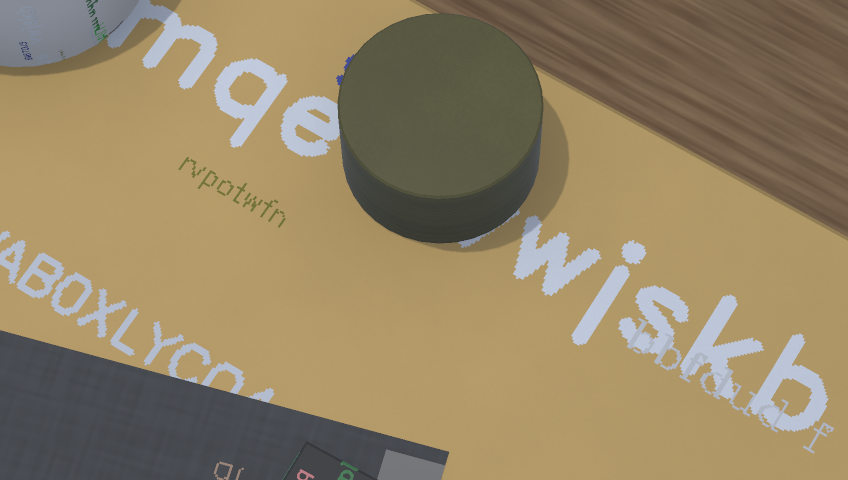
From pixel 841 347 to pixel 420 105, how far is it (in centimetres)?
13.7

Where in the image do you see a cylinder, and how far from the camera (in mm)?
(440, 127), 680 mm

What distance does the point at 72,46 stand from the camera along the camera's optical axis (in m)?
0.715

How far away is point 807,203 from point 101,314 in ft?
3.020

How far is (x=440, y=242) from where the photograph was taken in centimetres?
70.1

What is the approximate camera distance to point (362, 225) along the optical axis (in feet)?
2.312

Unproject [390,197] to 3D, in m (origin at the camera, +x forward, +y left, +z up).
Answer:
(0.681, 0.009, 0.012)

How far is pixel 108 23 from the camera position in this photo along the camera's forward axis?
717 millimetres

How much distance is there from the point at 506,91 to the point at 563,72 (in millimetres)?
910

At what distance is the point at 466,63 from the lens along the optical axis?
27.07 inches

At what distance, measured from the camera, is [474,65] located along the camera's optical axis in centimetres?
68.7

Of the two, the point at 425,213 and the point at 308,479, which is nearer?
the point at 308,479

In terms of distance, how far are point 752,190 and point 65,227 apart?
199 mm

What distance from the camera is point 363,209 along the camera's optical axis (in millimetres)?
706

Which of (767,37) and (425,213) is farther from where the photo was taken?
(767,37)

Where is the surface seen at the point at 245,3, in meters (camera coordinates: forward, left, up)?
(0.733, 0.054, 0.071)

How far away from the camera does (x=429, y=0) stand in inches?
63.41

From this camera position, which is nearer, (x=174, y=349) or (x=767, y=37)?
(x=174, y=349)
